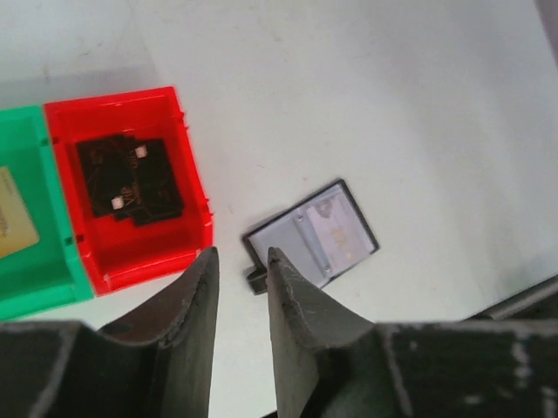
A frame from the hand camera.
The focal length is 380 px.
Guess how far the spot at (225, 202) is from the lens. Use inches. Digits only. 17.3
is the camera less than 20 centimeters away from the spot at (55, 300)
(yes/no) No.
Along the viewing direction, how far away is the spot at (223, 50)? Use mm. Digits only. 464
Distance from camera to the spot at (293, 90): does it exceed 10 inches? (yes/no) Yes.
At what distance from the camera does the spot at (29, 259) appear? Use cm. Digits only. 35.4
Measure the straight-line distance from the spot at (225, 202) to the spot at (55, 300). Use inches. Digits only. 8.0
